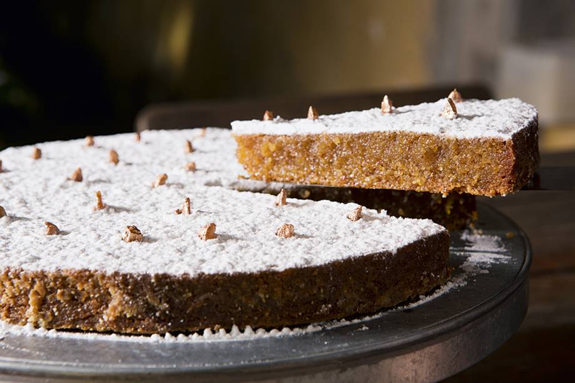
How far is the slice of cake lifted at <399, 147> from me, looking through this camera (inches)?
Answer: 17.0 in
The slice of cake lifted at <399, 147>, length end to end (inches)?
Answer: 4.5 in
